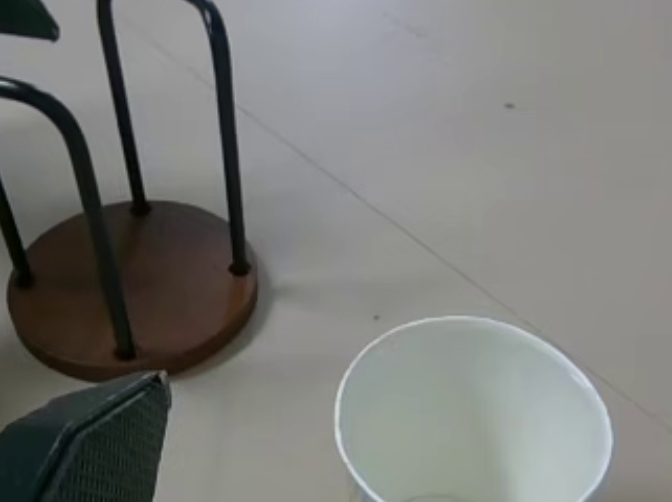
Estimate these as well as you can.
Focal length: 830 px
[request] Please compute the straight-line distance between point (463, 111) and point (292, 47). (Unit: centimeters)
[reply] about 12.2 centimetres
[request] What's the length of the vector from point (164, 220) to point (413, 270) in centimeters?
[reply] about 11.5 centimetres
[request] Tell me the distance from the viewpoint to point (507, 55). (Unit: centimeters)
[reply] about 52.6 centimetres
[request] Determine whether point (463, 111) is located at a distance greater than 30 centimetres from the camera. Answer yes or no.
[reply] yes
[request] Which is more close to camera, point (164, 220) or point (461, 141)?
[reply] point (164, 220)
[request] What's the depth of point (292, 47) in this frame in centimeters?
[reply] about 52.5 centimetres
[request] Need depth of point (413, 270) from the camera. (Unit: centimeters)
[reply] about 37.1 centimetres
